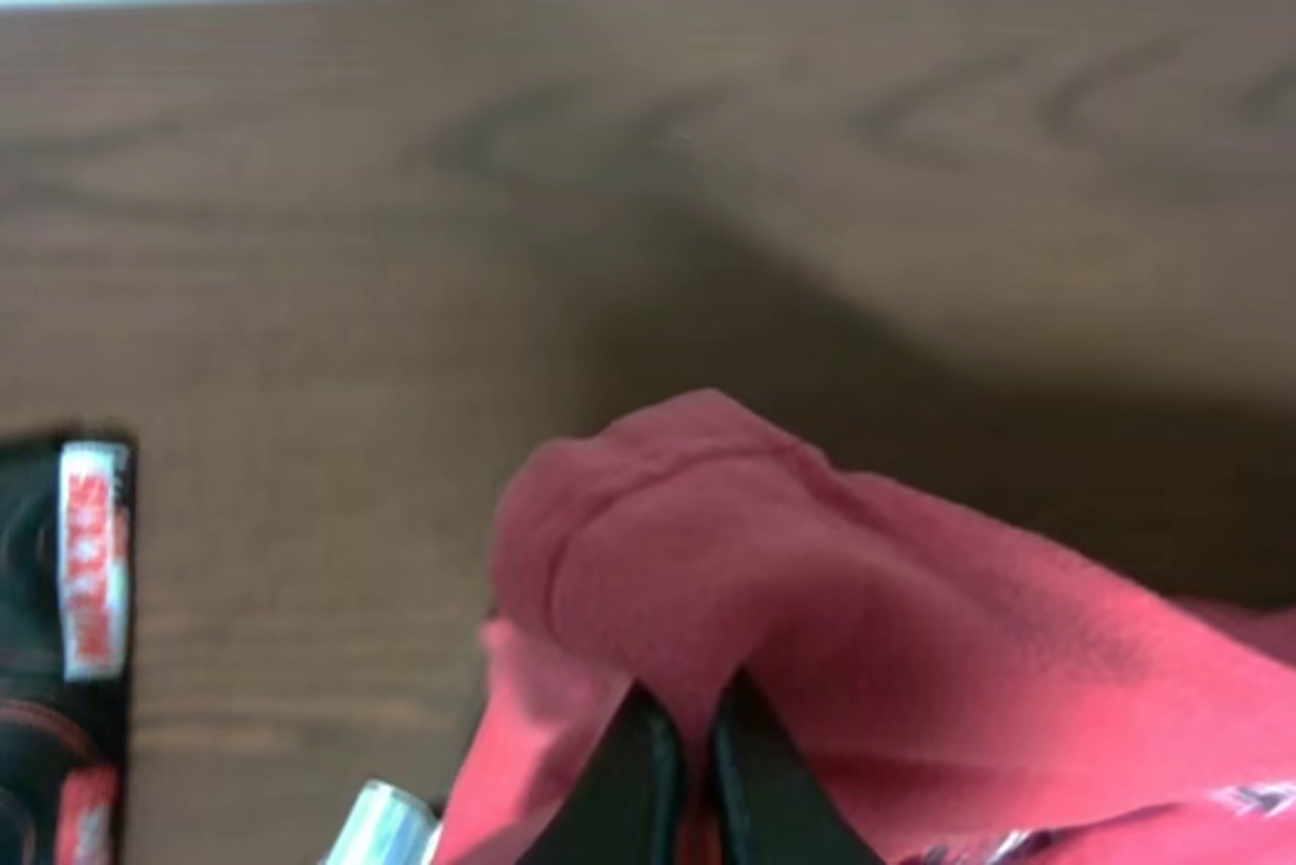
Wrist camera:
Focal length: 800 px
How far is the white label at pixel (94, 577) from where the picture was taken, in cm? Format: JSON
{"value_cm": 29.1}
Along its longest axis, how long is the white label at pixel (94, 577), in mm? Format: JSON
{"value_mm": 90}
